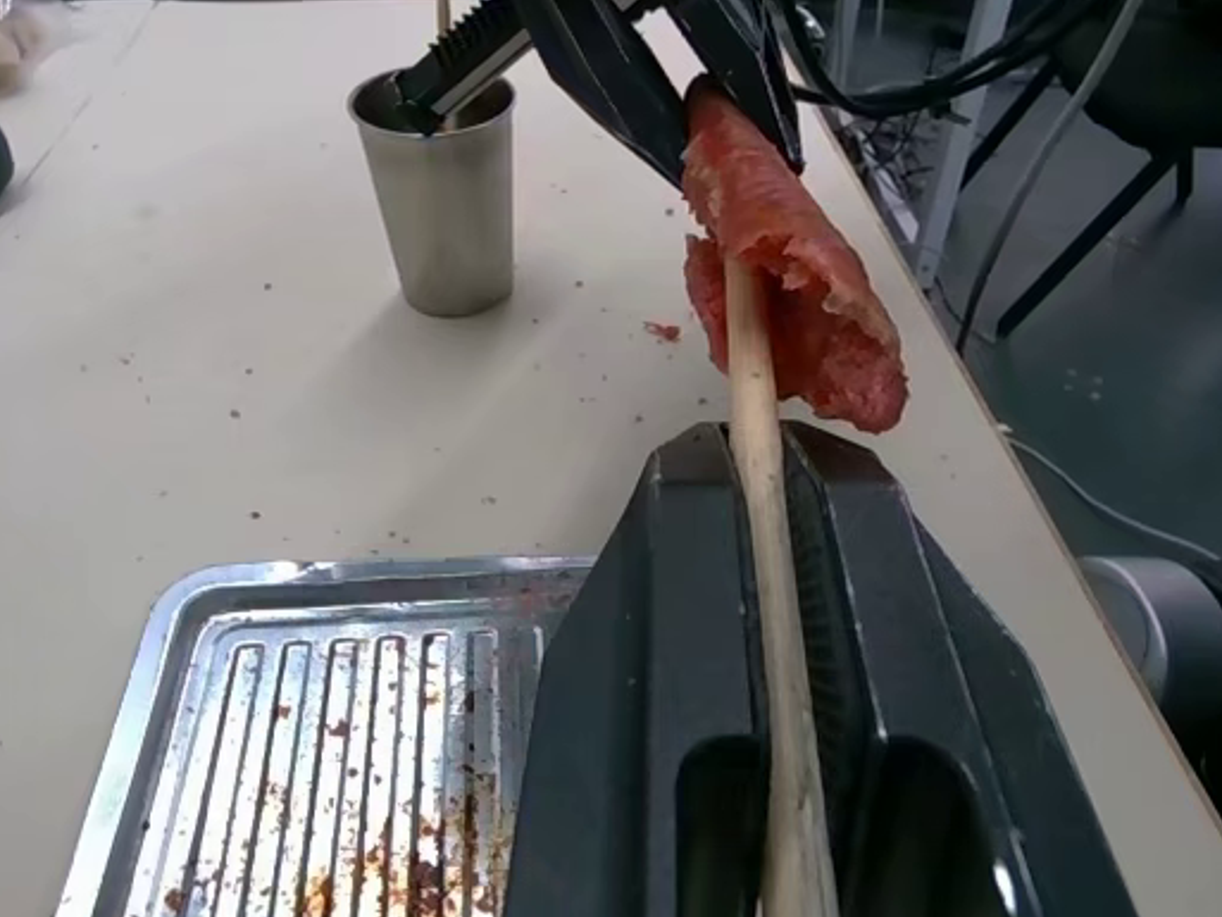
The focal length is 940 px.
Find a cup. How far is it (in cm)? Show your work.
Location: (441, 186)
Edge pixels: (378, 193), (512, 195)
Size in the image = √((512 − 378)² + (195 − 193)²) = 134 px
Actual size ≈ 4.9 cm
Distance from the camera = focal length × actual size ÷ size in the image = 940 × 4.9 ÷ 134 = 34.4 cm
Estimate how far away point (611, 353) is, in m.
0.365
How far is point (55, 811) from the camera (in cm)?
22.2
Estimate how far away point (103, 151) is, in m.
0.481
